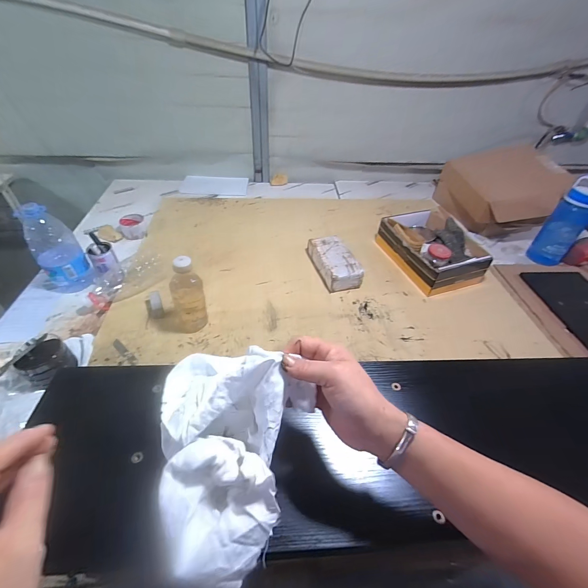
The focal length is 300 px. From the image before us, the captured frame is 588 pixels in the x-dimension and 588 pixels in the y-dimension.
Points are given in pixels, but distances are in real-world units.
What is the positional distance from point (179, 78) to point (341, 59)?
0.668m

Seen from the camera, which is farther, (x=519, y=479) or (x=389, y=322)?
(x=389, y=322)

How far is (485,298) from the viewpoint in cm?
100.6

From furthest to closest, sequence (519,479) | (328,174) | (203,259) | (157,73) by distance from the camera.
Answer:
(328,174) > (157,73) > (203,259) > (519,479)

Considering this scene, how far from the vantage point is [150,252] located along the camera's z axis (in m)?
0.879

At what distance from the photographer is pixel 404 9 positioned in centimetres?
111.2

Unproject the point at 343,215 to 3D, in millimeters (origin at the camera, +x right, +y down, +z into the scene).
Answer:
(216, -340, 1307)

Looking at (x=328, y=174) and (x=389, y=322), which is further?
(x=328, y=174)

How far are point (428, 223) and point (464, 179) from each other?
11.56 inches

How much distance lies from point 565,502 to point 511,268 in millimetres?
1062

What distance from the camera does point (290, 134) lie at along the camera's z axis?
141.5 cm

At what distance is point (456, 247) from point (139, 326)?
100.9cm

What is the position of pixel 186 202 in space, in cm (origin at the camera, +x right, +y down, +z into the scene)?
(-45.4, -38.4, 127.5)

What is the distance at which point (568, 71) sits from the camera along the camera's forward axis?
4.782 ft

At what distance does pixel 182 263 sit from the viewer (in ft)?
2.118

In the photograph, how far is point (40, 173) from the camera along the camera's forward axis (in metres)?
1.395

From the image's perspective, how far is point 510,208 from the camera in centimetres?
114.7

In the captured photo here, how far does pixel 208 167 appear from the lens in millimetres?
1488

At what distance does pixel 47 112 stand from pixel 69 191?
353mm

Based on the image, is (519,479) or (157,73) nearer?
(519,479)

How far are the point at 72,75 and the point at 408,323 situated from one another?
1552 millimetres

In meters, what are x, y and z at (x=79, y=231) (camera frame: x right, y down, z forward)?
(-0.783, -0.229, 1.103)

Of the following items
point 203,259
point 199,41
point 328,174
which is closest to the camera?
point 203,259
